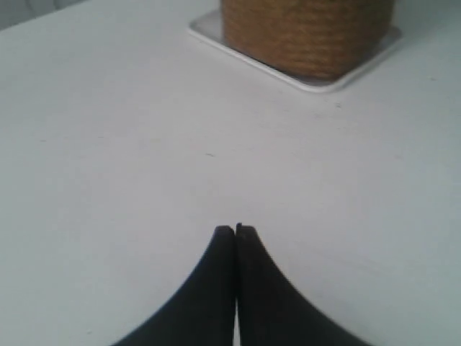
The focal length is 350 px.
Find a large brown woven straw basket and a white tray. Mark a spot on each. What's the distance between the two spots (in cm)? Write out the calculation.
Large brown woven straw basket: at (319, 39), depth ≈ 36.7 cm
White tray: at (205, 28), depth ≈ 53.8 cm
Offset across the image ≈ 14.8 cm
Depth offset = 53.8 − 36.7 = 17.1 cm
Distance = √(offset across the image² + depth offset²) = √(14.8² + 17.1²) = 22.6 cm
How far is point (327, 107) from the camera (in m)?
0.374
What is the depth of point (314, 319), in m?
0.067
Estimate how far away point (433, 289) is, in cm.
22.4
